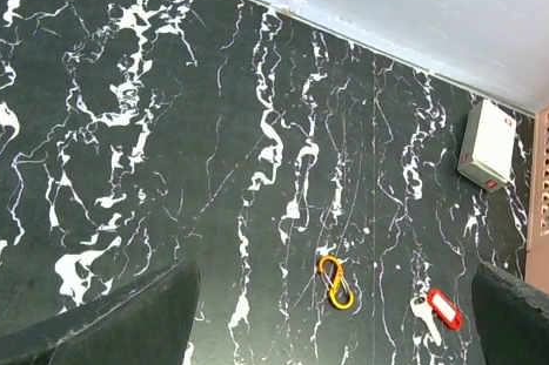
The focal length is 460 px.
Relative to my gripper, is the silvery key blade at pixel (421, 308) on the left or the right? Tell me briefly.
Right, judging by the image.
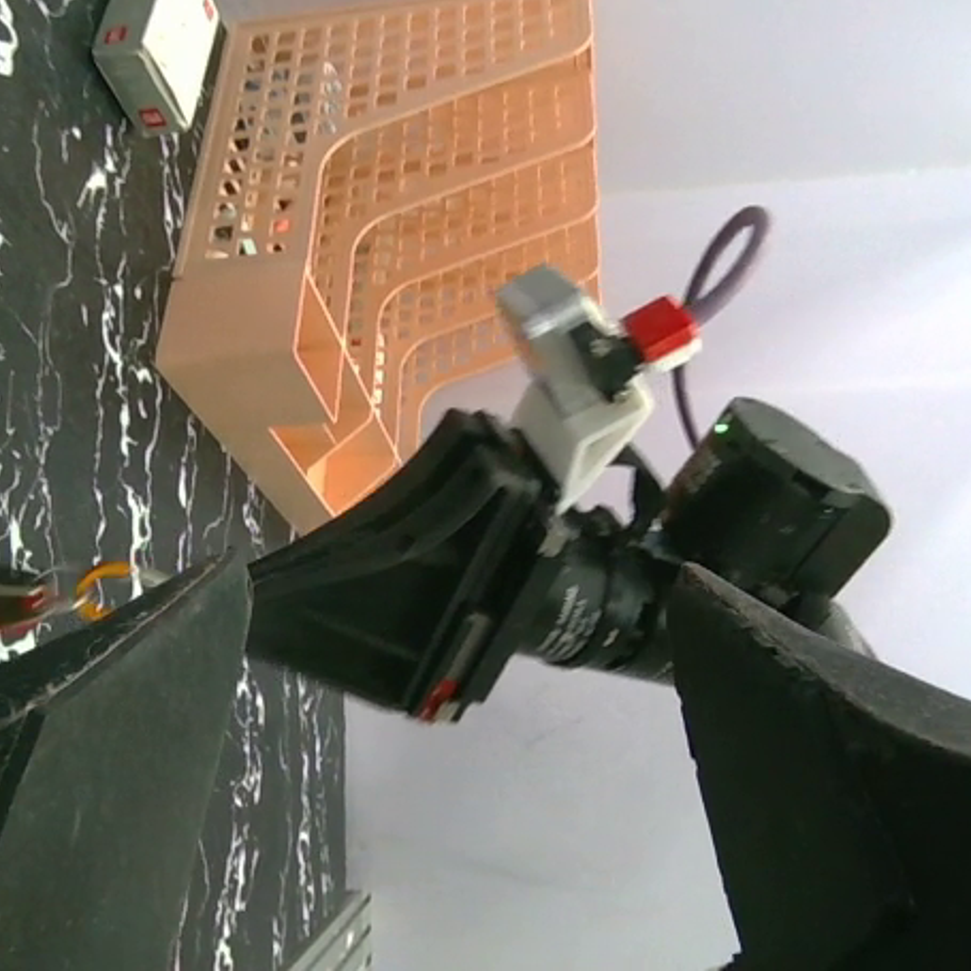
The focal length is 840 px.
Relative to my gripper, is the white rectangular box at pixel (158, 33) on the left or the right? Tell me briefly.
Left, judging by the image.
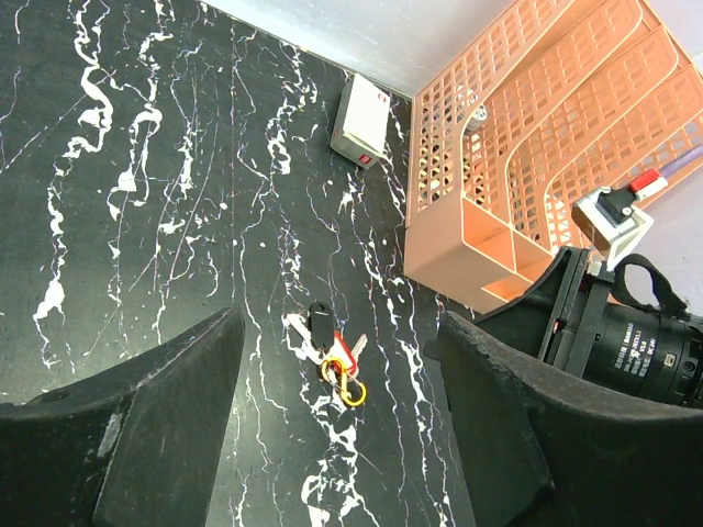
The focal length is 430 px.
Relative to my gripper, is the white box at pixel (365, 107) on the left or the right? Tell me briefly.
Right, judging by the image.
